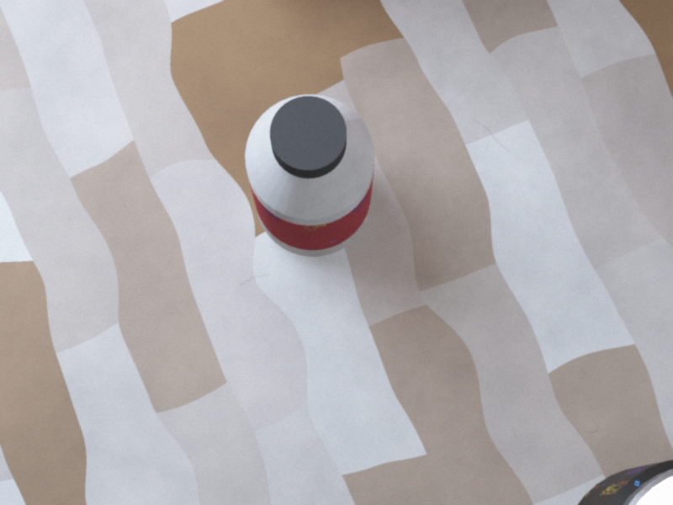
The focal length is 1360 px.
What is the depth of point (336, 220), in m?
0.56
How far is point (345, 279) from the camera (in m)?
0.63
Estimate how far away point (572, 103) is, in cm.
64.4
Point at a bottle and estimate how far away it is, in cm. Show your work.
Position in the image: (310, 173)
Edge pixels: (248, 175), (373, 175)
Span in the image = 373 − 248 = 125 px
Actual span ≈ 5.1 cm
Depth = focal length × actual span / span in the image = 1360 × 5.1 / 125 = 55.5 cm
